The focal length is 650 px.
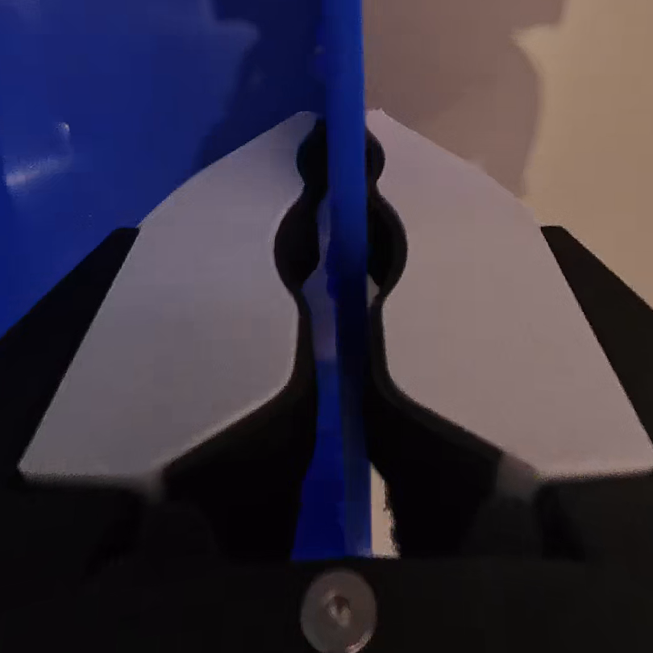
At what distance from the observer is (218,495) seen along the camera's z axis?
76 mm

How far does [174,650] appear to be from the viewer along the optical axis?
0.186ft

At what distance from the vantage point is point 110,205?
0.700 feet

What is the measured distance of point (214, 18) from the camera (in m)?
0.165

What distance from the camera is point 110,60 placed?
178 mm

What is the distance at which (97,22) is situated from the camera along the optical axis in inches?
6.75

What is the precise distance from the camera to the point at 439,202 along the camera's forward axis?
3.94 inches

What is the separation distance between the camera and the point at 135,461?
2.82 inches

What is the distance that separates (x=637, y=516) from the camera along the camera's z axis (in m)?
0.066
